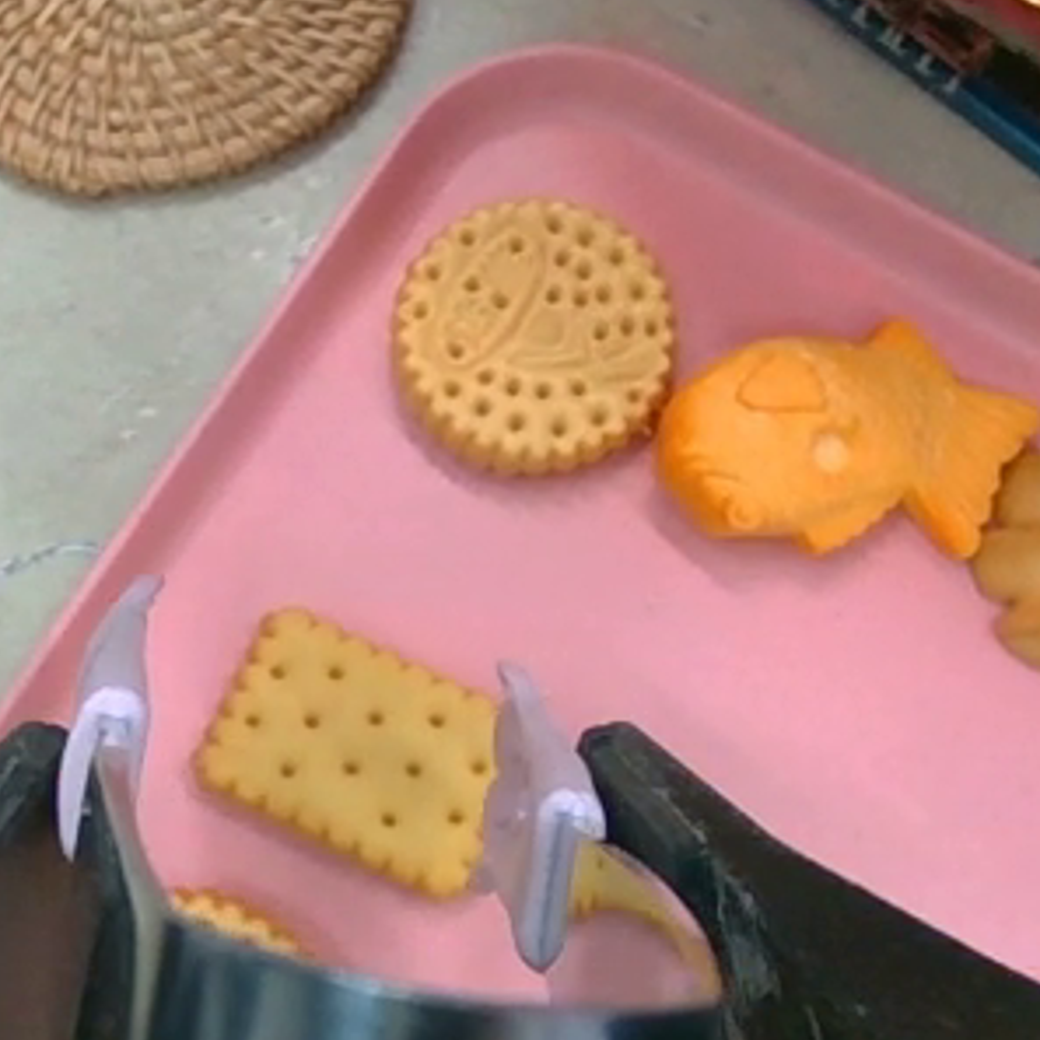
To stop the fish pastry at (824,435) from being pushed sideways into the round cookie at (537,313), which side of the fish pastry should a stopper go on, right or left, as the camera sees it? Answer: Left.
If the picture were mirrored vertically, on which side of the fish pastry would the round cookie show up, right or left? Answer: Left.
